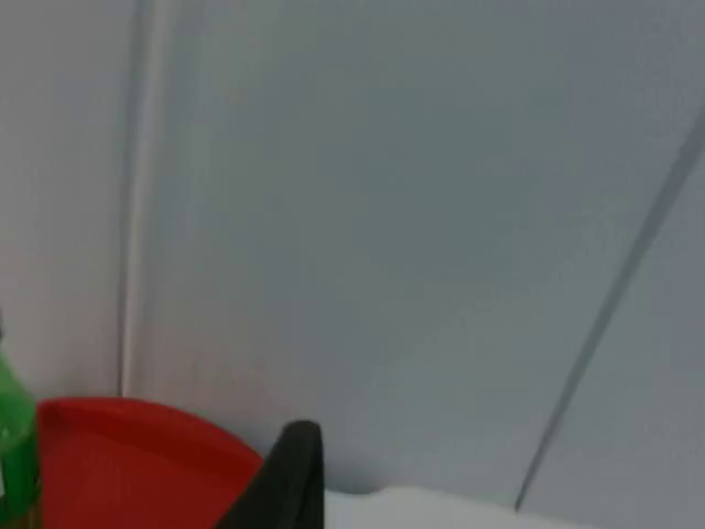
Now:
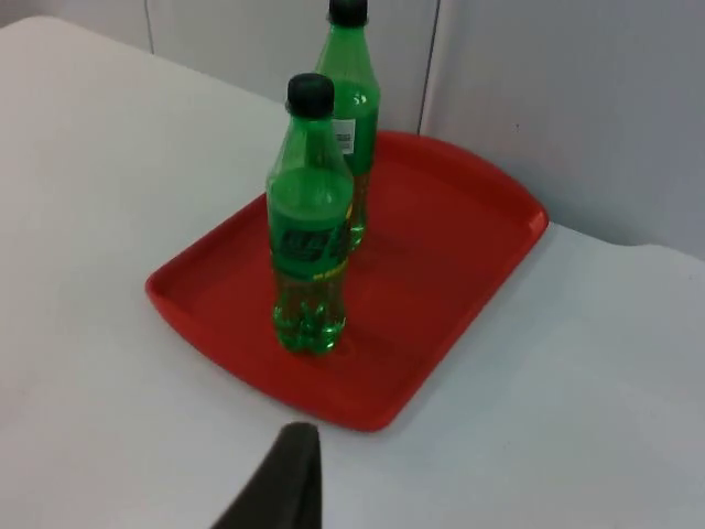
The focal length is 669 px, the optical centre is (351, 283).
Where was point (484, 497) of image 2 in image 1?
out of view
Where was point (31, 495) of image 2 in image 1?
out of view
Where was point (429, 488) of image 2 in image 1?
out of view
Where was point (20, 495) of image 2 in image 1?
out of view
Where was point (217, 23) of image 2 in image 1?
out of view
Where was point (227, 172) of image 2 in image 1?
out of view
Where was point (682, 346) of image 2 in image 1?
out of view
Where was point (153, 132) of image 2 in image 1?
out of view
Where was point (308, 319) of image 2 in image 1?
out of view
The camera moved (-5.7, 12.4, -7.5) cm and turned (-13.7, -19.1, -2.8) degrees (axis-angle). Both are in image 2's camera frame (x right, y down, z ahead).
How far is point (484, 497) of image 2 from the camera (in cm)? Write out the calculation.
Match in image 1: out of view, so can't triangulate
Depth ≈ 48.6 cm
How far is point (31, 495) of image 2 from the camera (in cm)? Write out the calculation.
Match in image 1: out of view, so can't triangulate
Depth ≈ 46.5 cm
